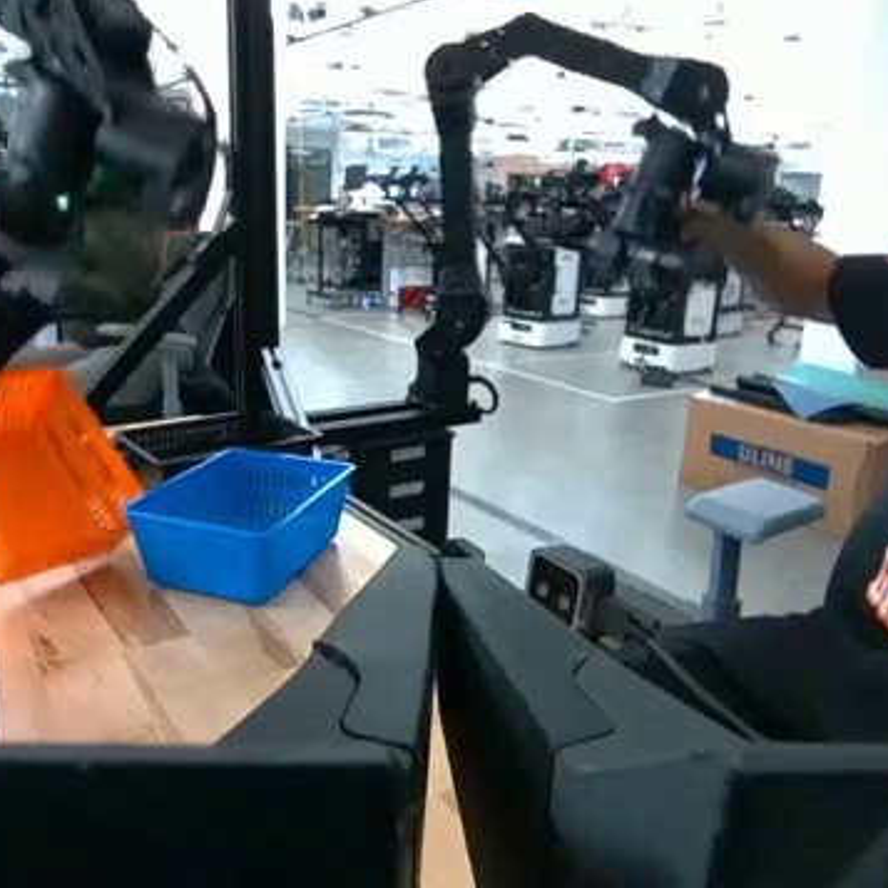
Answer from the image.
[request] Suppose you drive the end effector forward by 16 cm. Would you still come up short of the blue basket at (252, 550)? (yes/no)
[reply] yes
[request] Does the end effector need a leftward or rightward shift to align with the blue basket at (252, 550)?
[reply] left
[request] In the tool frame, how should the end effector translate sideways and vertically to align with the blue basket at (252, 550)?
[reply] left 8.8 cm, down 18.6 cm
